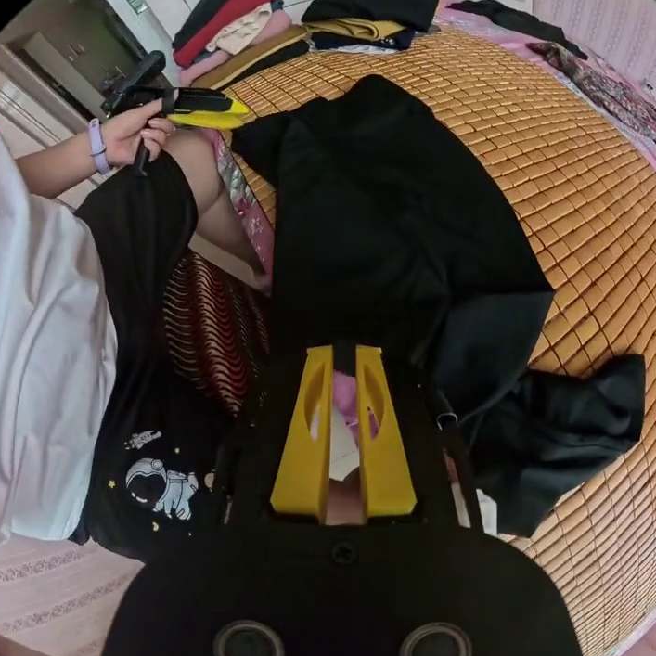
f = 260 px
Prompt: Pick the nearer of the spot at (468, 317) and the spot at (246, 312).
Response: The spot at (468, 317) is in front.

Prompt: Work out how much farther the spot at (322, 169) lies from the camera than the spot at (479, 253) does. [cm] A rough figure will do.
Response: Looks like 7 cm.

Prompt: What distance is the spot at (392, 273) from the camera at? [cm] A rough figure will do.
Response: I'd say 25 cm.

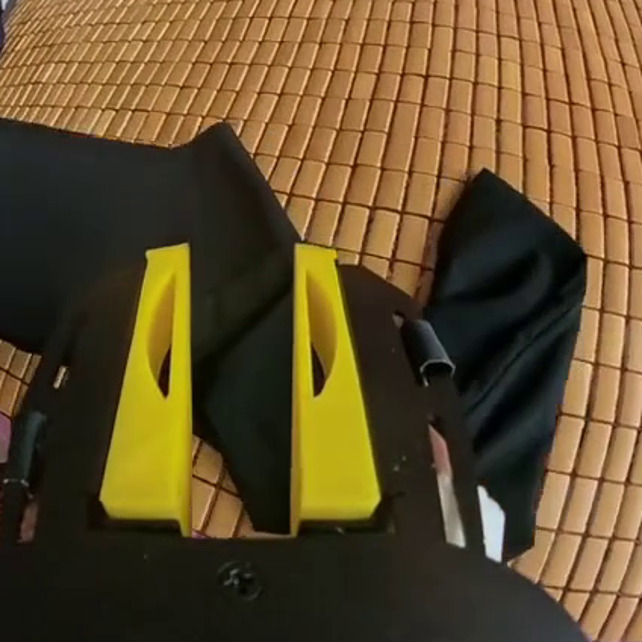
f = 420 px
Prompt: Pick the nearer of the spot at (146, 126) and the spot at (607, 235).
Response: The spot at (607, 235) is in front.

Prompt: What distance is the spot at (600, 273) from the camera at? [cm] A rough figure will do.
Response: I'd say 27 cm.

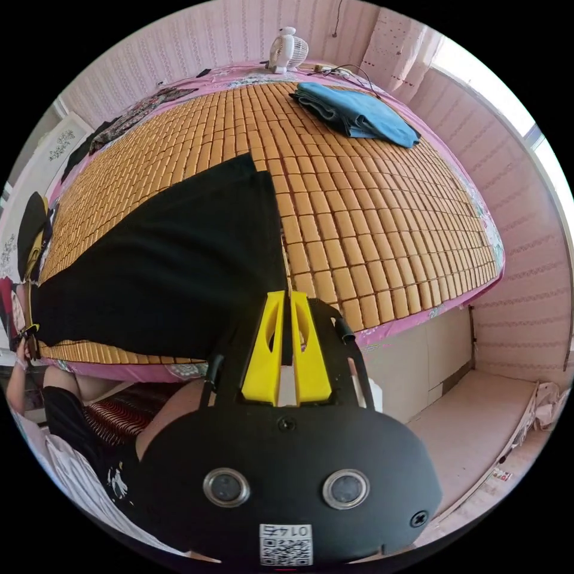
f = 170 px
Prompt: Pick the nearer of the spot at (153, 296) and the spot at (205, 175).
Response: The spot at (153, 296) is in front.

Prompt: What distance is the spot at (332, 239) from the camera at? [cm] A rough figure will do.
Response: I'd say 18 cm.

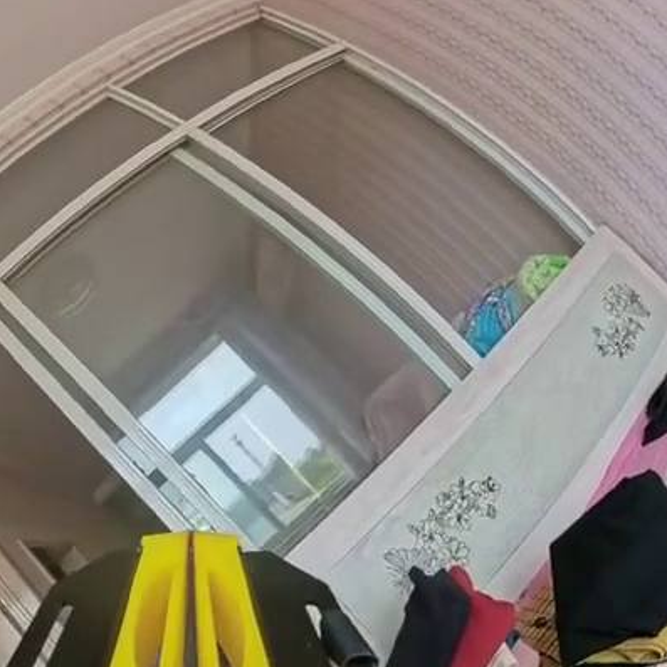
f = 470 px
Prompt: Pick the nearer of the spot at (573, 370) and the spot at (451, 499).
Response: The spot at (451, 499) is in front.

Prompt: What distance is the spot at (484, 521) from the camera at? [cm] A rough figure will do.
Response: I'd say 126 cm.

